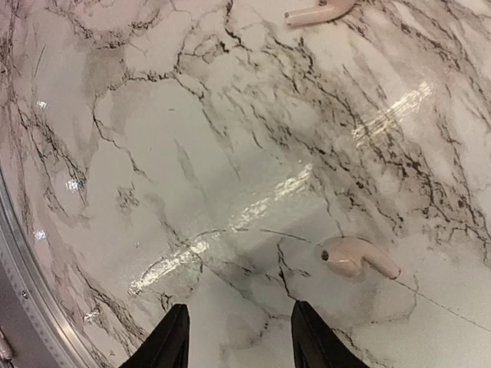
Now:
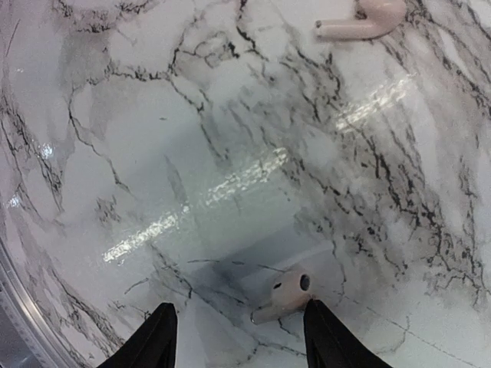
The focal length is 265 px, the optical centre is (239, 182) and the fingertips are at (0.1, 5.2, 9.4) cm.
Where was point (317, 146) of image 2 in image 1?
[300, 114]
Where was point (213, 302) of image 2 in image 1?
[223, 274]
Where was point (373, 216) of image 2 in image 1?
[359, 171]
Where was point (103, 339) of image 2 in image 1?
[123, 331]
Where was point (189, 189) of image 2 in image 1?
[196, 166]
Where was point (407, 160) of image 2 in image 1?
[382, 116]
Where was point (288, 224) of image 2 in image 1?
[283, 186]
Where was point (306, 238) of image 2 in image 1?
[300, 198]
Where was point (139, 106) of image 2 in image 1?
[151, 102]
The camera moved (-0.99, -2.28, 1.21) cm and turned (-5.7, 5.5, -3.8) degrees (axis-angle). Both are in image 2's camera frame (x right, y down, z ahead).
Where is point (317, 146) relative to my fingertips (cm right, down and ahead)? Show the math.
In image 1: (300, 114)
Lens distortion: small
Without the rotation = (300, 114) rotated by (5.7, -5.5, 3.8) degrees = (280, 90)
Shift in y = 90 - 146 = -56 px
Pixels from centre = 90 - 182 = -92 px
Depth = (focal length · move down - pixels from centre · move ahead) / shift = (265 · (-2.28) - (-92) · 1.21) / (-56) = (-604.2 - (-111.32)) / (-56) = -492.88 / (-56) = 8.8 cm
Right of the camera = (x - centre x) · depth / focal length = (317 - 239) · 8.8 / 265 = 2.6 cm
Down from the camera = (y - centre y) · depth / focal length = (146 - 182) · 8.8 / 265 = -1.2 cm
From the fingertips = (right, down, depth) - fingertips = (2.6, -1.2, 8.8) - (0.1, 5.2, 9.4) = (2.5, -6.4, -0.6) cm
Is that point where the fingertips would close? no
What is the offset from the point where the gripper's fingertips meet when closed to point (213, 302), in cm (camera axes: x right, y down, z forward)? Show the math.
In image 1: (223, 274)
Lens distortion: too large to triangulate
Depth by eye ≈ 10.7 cm
Right of the camera ≈ -1.1 cm
Down from the camera ≈ 5.2 cm
From the fingertips = (right, down, depth) - fingertips = (-1.1, 5.2, 10.7) - (0.1, 5.2, 9.4) = (-1.2, 0.0, 1.3) cm
Is that point where the fingertips would close? maybe
